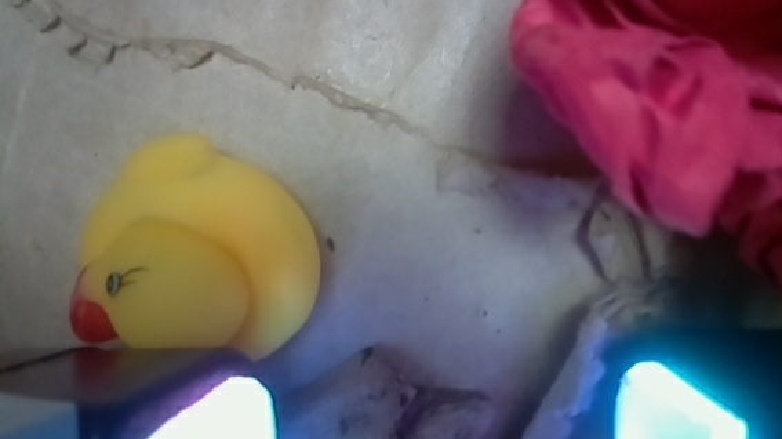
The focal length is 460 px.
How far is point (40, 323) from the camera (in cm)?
6.2
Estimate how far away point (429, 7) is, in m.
0.067
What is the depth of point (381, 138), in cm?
6.7
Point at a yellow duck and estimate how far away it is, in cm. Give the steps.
Location: (200, 254)
Edge pixels: (84, 233), (319, 255)
Span in pixels = sqrt((319 - 84)^2 + (255 - 233)^2) = 236 px
Actual span ≈ 3.3 cm
Distance from the camera = focal length * actual span / span in pixels = 460 * 3.3 / 236 = 6.4 cm
